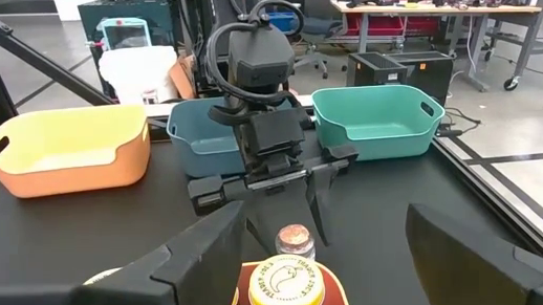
Can you tell me whether the spot at pixel (x=169, y=158) or the tiny jar located at (x=292, y=240) is closer to the camera?

the tiny jar located at (x=292, y=240)

Can you tell me whether the spot at pixel (x=172, y=201) or the spot at pixel (x=479, y=53) is closer to the camera?

the spot at pixel (x=172, y=201)

Can you tell me whether the spot at pixel (x=52, y=13) or the spot at pixel (x=126, y=42) is closer to the camera?

the spot at pixel (x=126, y=42)

Can you tell me whether the spot at pixel (x=8, y=270) or the spot at pixel (x=377, y=167) is closer to the camera?

the spot at pixel (x=8, y=270)

Report the point-to-point distance between the tiny jar located at (x=292, y=240) and the spot at pixel (x=377, y=167).

26.8 centimetres

In three-dimensional space, how far apart are the spot at pixel (x=169, y=158) and the spot at pixel (x=52, y=13)?

612.3 centimetres

